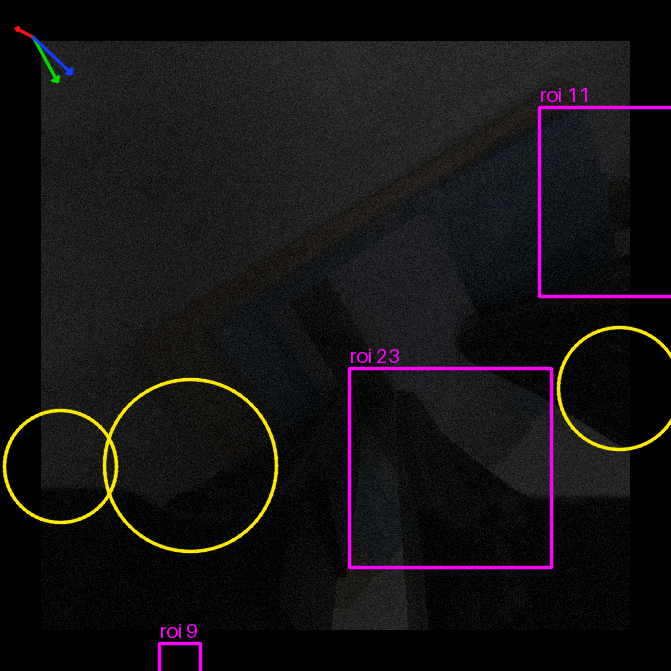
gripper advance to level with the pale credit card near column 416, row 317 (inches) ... 1
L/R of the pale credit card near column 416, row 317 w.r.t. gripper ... right
